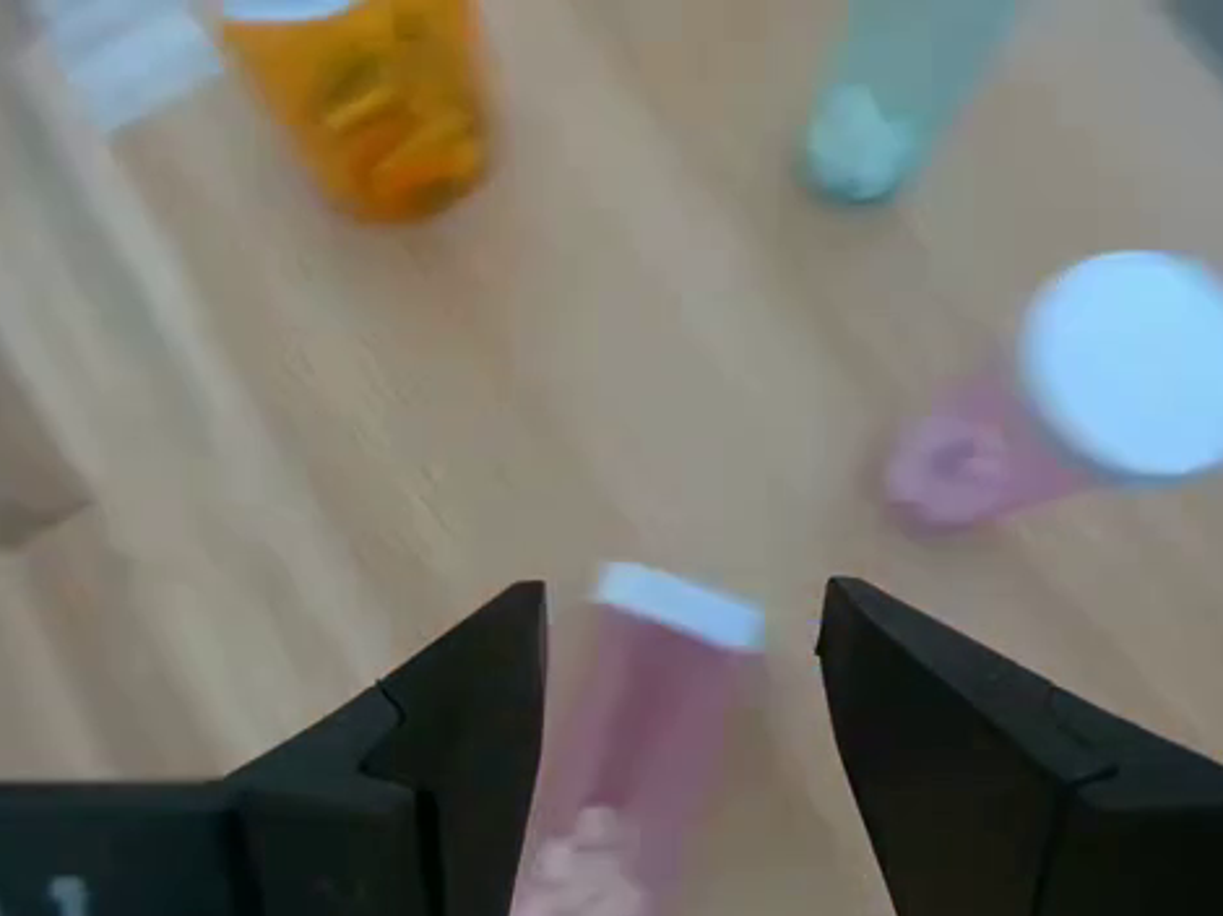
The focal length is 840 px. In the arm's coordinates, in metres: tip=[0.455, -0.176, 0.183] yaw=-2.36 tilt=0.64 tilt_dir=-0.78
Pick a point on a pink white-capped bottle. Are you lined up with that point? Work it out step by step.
Pink white-capped bottle: pixel (638, 716)
Where the gripper would land if lowered straight down: (647, 674)
Gap right in the image ~ -0.003 m
Gap up in the image ~ -0.013 m
Image right, in the arm's axes = (cos(yaw), sin(yaw)) = (cos(-2.36), sin(-2.36)) = (-0.710, -0.704)
Image up, in the arm's axes = (-sin(yaw), cos(yaw)) = (0.704, -0.710)
Move = gap right * image right + gap up * image up = -0.003 * (-0.710, -0.704) + (-0.013) * (0.704, -0.710) = (-0.007, 0.011) m
Target = tip + move = (0.455, -0.176) + (-0.007, 0.011) = (0.448, -0.165) m
Length of the move = sqrt((-0.007)**2 + 0.011**2) = 0.013 m
Lined up (within 0.02 m)? 0.013 < 0.02, so yes
